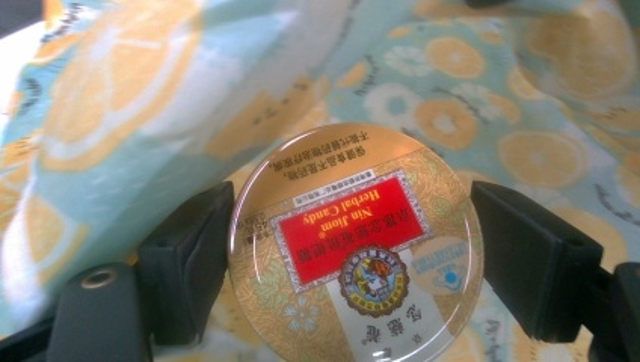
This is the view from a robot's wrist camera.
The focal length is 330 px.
**Camera-to-round candy tin seen at <355, 249> range? A rough figure will do. Answer 'can't see it' if you can't see it.**
About 3 inches

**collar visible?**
Nope

**Estimate the distance between the camera and the surface at <415, 175>. A rough figure will do.**
About 3 inches

